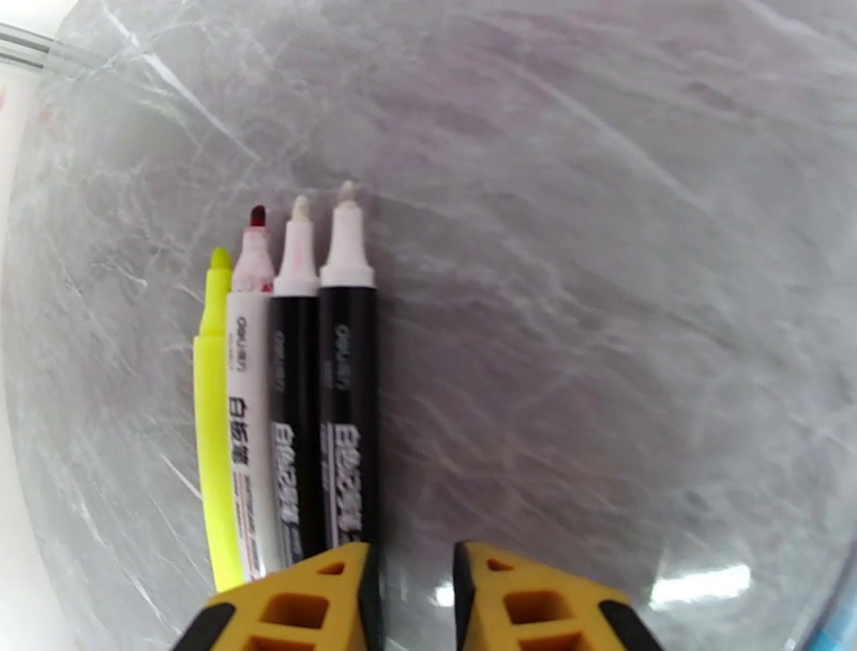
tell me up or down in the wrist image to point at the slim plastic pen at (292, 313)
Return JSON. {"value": "up"}
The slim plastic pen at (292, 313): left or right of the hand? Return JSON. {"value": "left"}
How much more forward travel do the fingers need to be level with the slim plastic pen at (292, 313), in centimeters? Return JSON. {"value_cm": 3.9}
